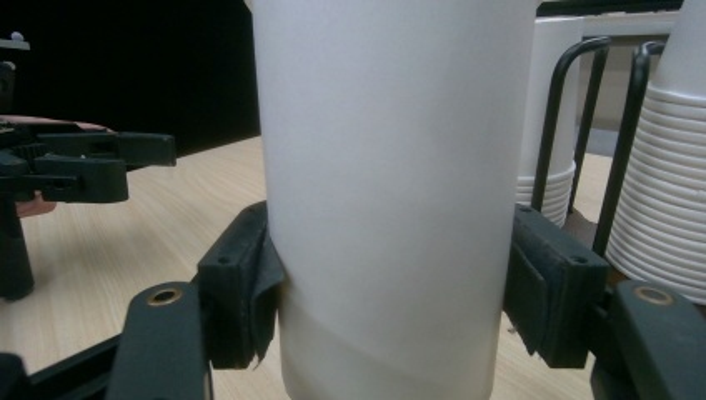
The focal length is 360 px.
Range to the matt white paper cup at (392, 192), in cm? Number only. -> 6
Range to the surface at (140, 260), in cm? Number only. -> 29
Range to the surface at (478, 145), in cm? Number only. -> 6
Range to the surface at (457, 215), in cm? Number only. -> 6
Range to the surface at (400, 374), in cm? Number only. -> 7
Range to the surface at (288, 377), in cm? Number only. -> 9
